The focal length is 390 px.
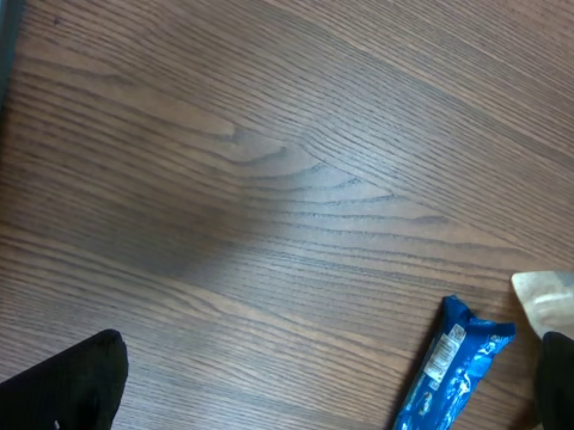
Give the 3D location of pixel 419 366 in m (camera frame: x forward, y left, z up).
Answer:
(0.331, -0.117, -0.134)

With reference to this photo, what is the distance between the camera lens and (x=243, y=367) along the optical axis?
1.028 ft

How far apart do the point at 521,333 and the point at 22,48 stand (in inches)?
17.76

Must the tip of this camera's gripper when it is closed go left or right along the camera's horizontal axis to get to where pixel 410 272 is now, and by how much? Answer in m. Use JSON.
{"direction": "right", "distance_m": 0.096}

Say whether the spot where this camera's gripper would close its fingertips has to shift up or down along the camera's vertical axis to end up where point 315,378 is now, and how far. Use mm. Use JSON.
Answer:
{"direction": "down", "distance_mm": 102}

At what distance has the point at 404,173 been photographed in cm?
30.6

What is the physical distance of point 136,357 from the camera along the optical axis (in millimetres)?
303

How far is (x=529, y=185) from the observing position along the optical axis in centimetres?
32.0

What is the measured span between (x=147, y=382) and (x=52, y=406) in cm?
26.3

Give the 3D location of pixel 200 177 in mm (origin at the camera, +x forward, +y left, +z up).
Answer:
(290, 62, 27)

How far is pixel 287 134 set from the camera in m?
0.292

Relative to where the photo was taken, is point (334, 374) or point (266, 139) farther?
point (334, 374)

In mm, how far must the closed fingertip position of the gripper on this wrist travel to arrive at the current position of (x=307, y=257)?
212

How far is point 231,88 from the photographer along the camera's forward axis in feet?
0.930

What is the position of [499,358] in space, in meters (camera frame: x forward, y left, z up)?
(0.340, -0.197, -0.134)

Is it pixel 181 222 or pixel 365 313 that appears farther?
pixel 365 313

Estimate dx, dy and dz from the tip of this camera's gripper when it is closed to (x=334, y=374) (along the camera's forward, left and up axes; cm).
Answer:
(22.8, -3.1, -10.0)

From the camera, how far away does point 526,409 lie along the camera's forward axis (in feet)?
1.154

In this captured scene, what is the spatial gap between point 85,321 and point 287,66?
0.237 metres

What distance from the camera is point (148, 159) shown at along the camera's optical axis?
0.932ft

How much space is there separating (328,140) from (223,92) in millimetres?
84

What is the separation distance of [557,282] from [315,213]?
24.1 cm

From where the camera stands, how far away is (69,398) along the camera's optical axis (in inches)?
2.96

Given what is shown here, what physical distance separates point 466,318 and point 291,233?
6.45 inches

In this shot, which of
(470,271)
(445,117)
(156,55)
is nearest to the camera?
(156,55)

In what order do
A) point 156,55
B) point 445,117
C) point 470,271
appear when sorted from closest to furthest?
1. point 156,55
2. point 445,117
3. point 470,271

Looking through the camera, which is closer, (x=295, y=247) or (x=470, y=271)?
(x=295, y=247)
